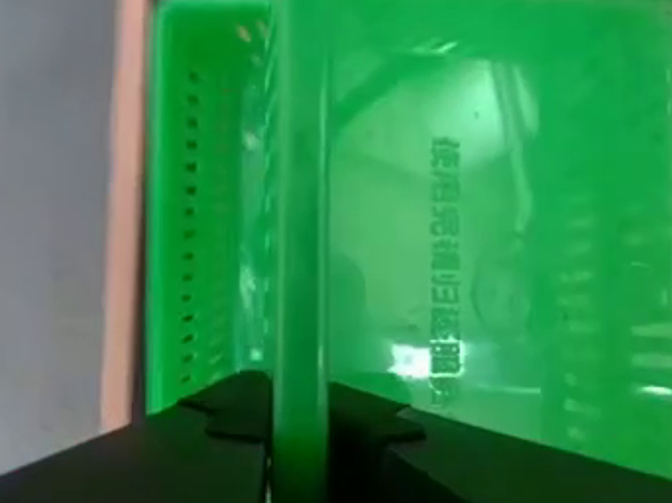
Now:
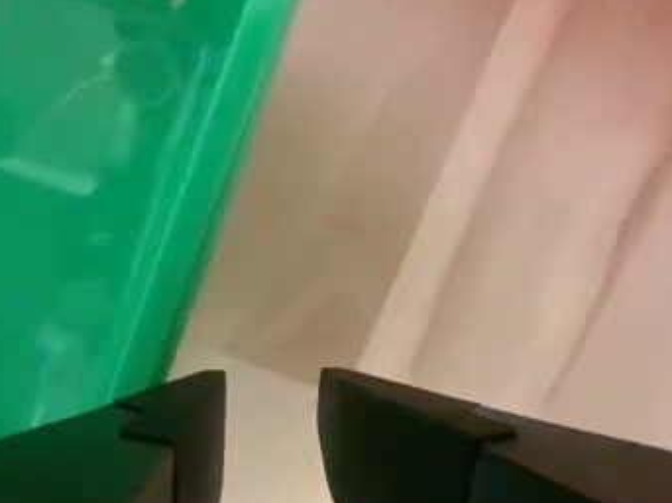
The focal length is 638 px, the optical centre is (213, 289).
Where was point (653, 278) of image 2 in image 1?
out of view
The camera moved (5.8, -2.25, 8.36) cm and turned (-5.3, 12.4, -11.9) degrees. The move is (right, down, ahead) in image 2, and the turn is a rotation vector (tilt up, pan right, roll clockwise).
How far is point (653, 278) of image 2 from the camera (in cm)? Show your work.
Same point in image 1: out of view, so can't triangulate
Estimated depth ~ 13.3 cm
